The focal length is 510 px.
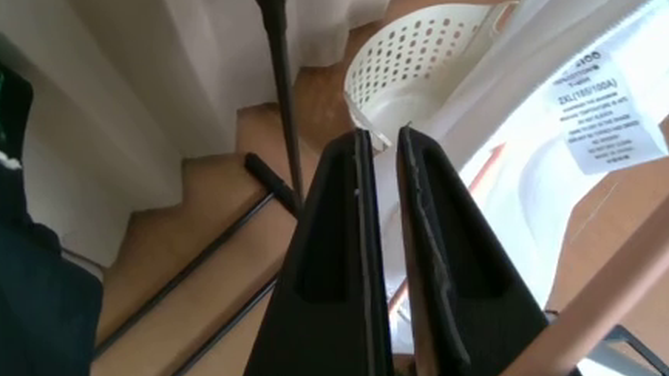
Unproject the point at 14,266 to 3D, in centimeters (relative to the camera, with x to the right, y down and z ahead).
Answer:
(-27.7, 6.8, 43.7)

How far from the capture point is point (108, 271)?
1.206 metres

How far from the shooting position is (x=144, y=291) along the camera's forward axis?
1.186 meters

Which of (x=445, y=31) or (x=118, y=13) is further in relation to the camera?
(x=445, y=31)

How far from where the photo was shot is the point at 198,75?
94.6 cm

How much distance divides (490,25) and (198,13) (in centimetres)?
62.8

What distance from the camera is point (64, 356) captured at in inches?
20.08

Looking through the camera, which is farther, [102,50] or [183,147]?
[183,147]

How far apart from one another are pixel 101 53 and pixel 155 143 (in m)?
0.293

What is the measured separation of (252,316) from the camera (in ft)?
3.800

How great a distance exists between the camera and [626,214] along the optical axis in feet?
4.063

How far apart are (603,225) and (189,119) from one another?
1023 mm

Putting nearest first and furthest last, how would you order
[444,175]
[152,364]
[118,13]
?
[444,175] → [118,13] → [152,364]

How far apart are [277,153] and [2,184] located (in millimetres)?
890

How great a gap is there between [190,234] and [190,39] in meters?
0.538

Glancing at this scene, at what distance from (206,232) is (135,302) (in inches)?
8.85

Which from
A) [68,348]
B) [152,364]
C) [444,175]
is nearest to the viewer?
[444,175]

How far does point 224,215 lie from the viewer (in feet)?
4.111

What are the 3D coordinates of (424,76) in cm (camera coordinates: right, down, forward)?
(22.9, -28.6, 126.4)

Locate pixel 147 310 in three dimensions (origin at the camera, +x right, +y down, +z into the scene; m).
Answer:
(-0.431, 0.280, 1.166)

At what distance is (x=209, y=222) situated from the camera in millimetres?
1249

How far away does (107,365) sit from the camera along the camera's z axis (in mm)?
1133

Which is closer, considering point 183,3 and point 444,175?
point 444,175
